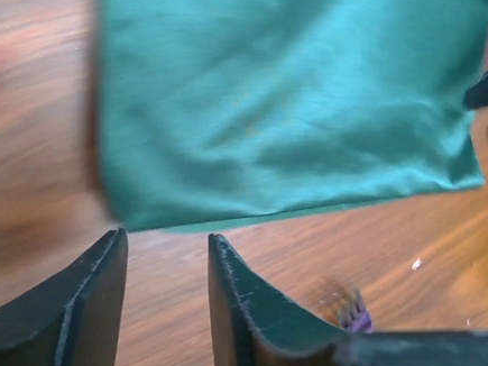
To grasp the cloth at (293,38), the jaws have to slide right.
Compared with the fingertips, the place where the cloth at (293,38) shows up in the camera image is higher.
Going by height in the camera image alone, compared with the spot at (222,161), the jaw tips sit lower.
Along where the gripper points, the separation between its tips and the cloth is 0.121 meters.
